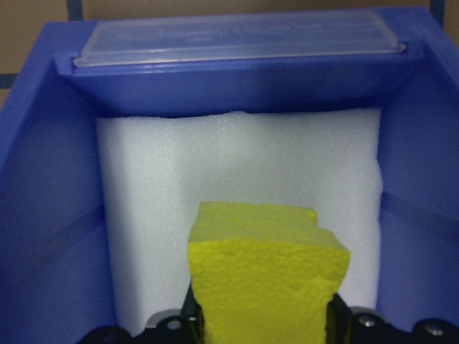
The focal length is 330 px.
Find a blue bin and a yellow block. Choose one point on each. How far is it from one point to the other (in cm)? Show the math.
Blue bin: pixel (56, 297), depth ~ 15.3 cm
Yellow block: pixel (267, 269), depth ~ 12.4 cm
Gap in the image plane ~ 9.7 cm
Depth gap = 15.3 - 12.4 = 2.9 cm
Total distance = sqrt(gap in the image plane**2 + depth gap**2) = sqrt(9.7**2 + 2.9**2) = 10.1 cm
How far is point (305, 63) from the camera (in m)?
0.16
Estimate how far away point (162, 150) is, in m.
0.20
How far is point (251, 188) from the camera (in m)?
0.20
